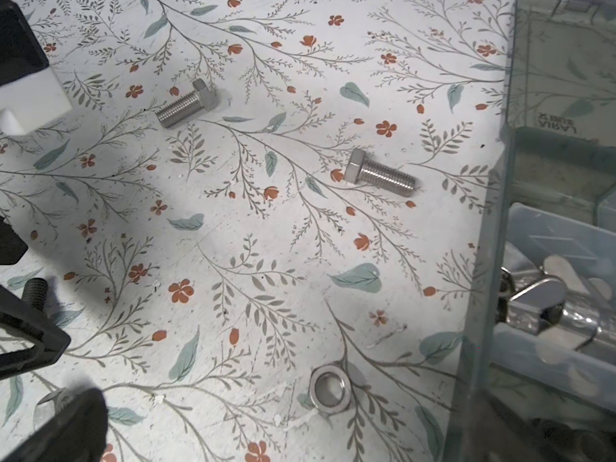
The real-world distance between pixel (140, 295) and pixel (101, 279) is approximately 3 cm.
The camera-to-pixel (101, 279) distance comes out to 25 cm.
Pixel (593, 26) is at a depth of 34 cm.
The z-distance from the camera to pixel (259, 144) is 30 cm.
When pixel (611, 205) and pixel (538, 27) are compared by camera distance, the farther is pixel (538, 27).
